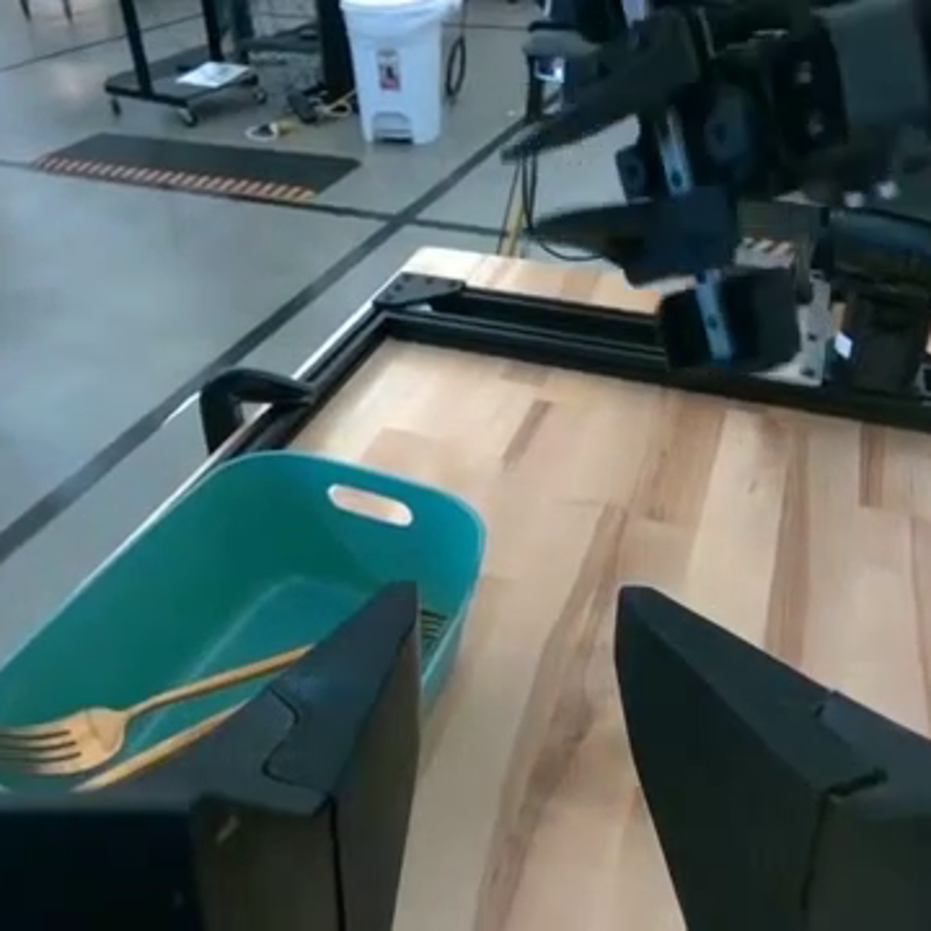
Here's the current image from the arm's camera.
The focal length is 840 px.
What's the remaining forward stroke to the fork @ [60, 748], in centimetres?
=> 16.3 centimetres.
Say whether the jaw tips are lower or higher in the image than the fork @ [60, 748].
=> Higher.
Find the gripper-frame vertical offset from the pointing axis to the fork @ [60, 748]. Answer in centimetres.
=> 14.9 centimetres down.
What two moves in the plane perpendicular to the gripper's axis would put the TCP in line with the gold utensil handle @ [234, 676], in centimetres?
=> 10.1 centimetres to the left and 14.8 centimetres down.
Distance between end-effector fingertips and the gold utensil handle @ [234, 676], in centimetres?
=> 27.6 centimetres.
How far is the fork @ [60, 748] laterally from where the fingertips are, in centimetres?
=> 15.5 centimetres to the left.
